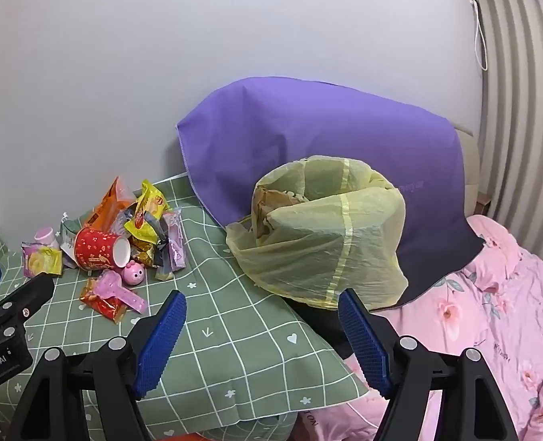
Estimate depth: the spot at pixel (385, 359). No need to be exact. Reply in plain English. From where the picture was taken, the spot at pixel (385, 359) is about 0.07m away.
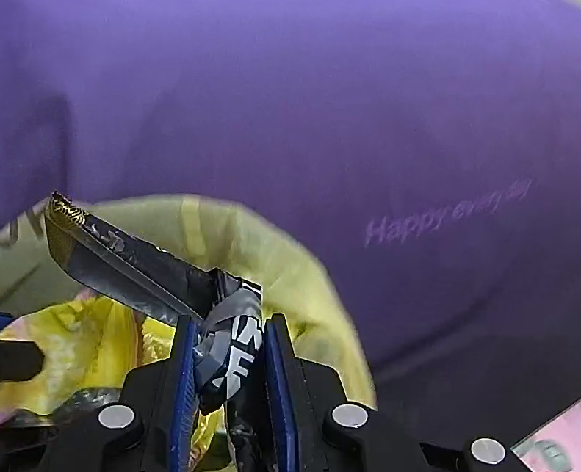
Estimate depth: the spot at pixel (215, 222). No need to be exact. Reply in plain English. From where the picture was taken, the spot at pixel (215, 222) is about 0.22m away.
